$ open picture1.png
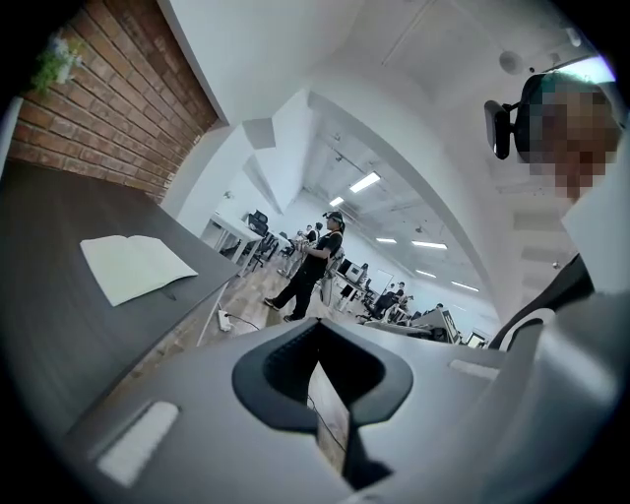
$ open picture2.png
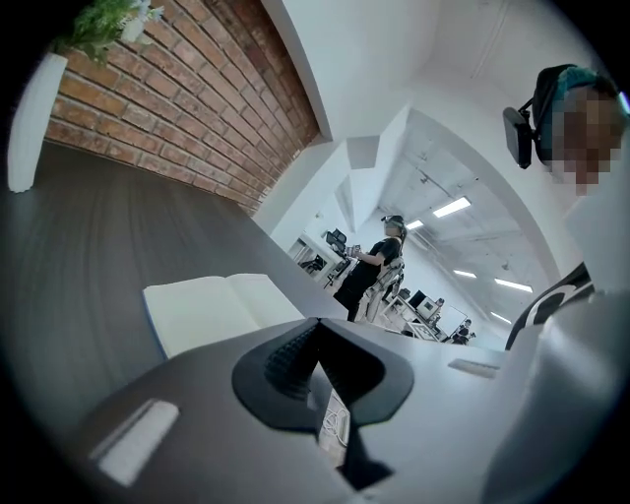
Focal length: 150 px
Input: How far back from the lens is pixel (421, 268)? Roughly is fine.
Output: 424 cm.
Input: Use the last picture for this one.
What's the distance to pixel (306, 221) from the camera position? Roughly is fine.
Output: 121 cm.
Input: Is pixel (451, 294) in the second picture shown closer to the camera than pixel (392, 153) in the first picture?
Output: No.
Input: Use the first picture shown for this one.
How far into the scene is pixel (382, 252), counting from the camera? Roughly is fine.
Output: 443 cm.
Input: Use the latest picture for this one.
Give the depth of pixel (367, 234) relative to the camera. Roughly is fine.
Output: 441 cm.
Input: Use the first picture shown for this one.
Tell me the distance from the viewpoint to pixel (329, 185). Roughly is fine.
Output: 445 cm.
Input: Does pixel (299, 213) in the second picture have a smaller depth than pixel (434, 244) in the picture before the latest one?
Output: Yes.
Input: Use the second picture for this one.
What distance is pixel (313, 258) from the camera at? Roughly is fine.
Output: 298 cm.
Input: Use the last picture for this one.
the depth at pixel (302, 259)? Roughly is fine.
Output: 263 cm.
